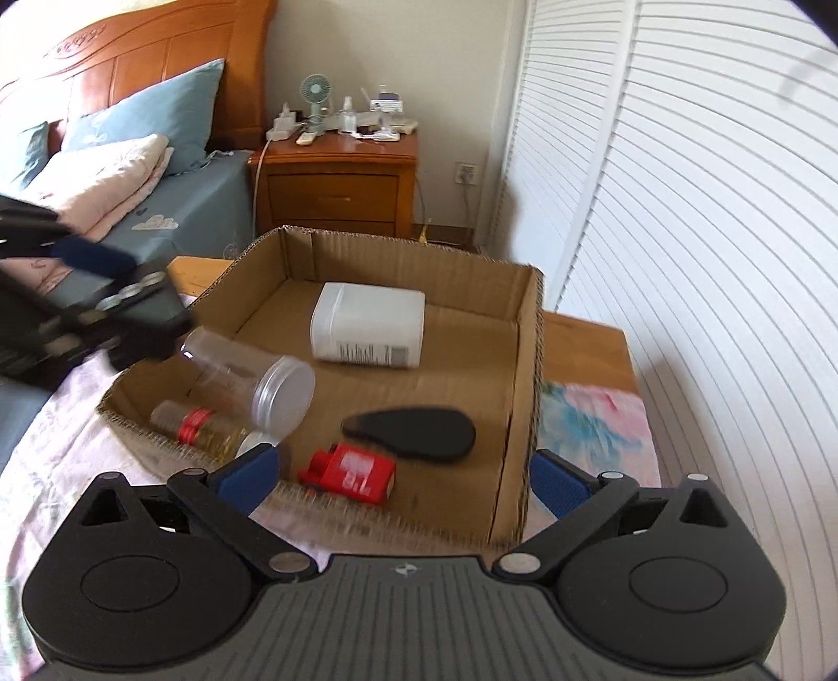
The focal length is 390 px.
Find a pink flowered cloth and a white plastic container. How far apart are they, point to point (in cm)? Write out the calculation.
Pink flowered cloth: pixel (592, 425), depth ~ 28.9 cm
White plastic container: pixel (367, 328), depth ~ 28.4 cm
Difference in the image plane ~ 19.5 cm
Depth difference = 28.9 - 28.4 = 0.5 cm
Straight-line distance = sqrt(difference in the image plane**2 + depth difference**2) = sqrt(19.5**2 + 0.5**2) = 19.5 cm
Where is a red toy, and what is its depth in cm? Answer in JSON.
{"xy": [349, 472], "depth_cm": 21.2}
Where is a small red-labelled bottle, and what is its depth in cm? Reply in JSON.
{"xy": [199, 427], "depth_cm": 20.7}
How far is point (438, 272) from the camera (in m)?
0.346
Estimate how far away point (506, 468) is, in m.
0.237
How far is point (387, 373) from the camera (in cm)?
30.3
